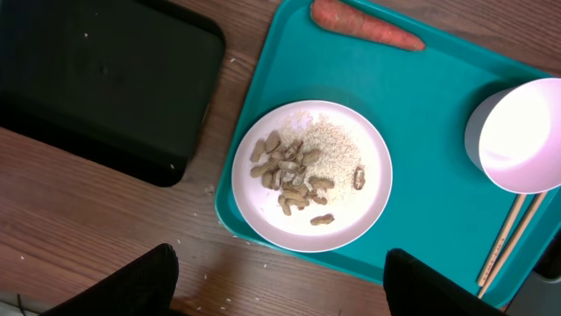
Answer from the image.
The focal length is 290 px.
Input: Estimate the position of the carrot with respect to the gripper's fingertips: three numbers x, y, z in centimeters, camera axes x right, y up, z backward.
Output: (5.5, 17.5, -18.5)
